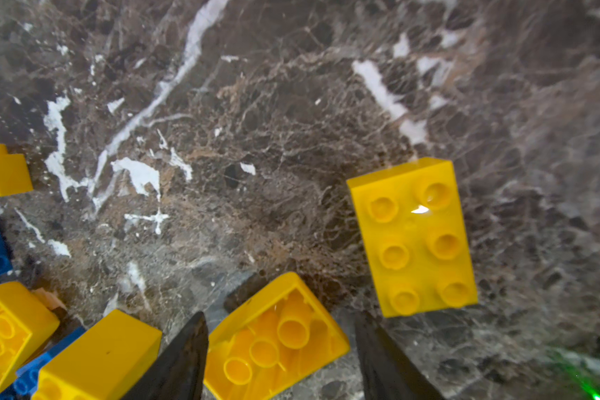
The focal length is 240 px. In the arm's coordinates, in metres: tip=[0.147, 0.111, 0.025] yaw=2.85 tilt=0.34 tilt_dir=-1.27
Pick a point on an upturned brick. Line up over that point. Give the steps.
Upturned brick: pixel (273, 340)
Spot straight below the gripper: (280, 324)
Gap right in the picture ≈ -0.003 m
Gap up in the picture ≈ -0.008 m
Picture right, in the arm's axes = (cos(yaw), sin(yaw)) = (cos(2.85), sin(2.85)) = (-0.958, 0.287)
Picture up, in the arm's axes = (-sin(yaw), cos(yaw)) = (-0.287, -0.958)
Move = gap right * picture right + gap up * picture up = -0.003 * (-0.958, 0.287) + (-0.008) * (-0.287, -0.958) = (0.005, 0.007) m
Goal = tip + move = (0.147, 0.111) + (0.005, 0.007) = (0.152, 0.118) m
Length of the move = sqrt(0.005^2 + 0.007^2) = 0.009 m
Already lined up (within 0.02 m)? 0.009 < 0.02, so yes
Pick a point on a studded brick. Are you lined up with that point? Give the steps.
Studded brick: pixel (413, 237)
Spot straight below the gripper: (280, 324)
Gap right in the picture ≈ 0.046 m
Gap up in the picture ≈ 0.038 m
Picture right, in the arm's axes = (cos(yaw), sin(yaw)) = (cos(2.85), sin(2.85)) = (-0.958, 0.287)
Picture up, in the arm's axes = (-sin(yaw), cos(yaw)) = (-0.287, -0.958)
Move = gap right * picture right + gap up * picture up = 0.046 * (-0.958, 0.287) + 0.038 * (-0.287, -0.958) = (-0.055, -0.023) m
Goal = tip + move = (0.147, 0.111) + (-0.055, -0.023) = (0.092, 0.088) m
Length of the move = sqrt((-0.055)^2 + (-0.023)^2) = 0.060 m
Lined up (within 0.02 m)? 0.060 >= 0.02, so no
